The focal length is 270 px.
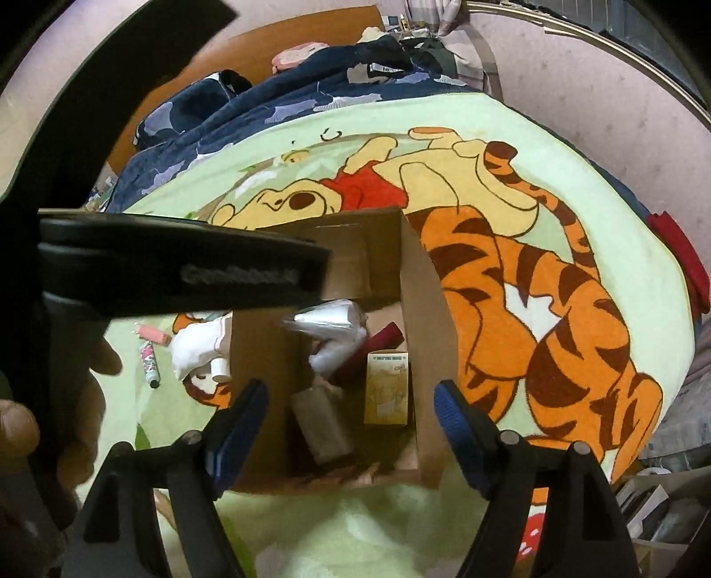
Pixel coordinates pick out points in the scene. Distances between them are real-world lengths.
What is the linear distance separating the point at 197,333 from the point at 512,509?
0.408 m

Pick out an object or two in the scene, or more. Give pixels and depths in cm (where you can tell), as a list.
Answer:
- yellow carton [387, 387]: 27.6 cm
- white cloth [200, 347]: 34.5 cm
- pink tube [153, 334]: 40.4 cm
- open cardboard box [427, 311]: 22.6 cm
- green cartoon blanket [600, 187]
- pink patterned pen [149, 360]: 38.6 cm

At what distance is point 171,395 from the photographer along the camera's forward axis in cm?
36.1

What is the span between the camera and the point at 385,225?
0.821 feet

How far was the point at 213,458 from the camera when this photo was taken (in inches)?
2.74

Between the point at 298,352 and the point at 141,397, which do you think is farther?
the point at 141,397

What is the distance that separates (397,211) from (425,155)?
409 millimetres

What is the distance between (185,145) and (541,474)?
1439 millimetres

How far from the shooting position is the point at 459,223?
1.368 feet

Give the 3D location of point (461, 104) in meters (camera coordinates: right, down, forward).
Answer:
(0.366, -0.672, 0.665)

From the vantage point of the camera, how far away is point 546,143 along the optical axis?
0.514m

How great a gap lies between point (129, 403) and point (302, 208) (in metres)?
0.503

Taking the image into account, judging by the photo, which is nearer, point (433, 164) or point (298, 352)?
point (298, 352)

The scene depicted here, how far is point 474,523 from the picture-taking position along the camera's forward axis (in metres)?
0.212

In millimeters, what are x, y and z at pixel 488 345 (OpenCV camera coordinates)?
(177, 49, 318)

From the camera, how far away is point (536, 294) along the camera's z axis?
340 mm

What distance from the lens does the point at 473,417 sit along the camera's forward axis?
0.292ft

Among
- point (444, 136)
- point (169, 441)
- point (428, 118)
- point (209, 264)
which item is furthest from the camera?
point (428, 118)
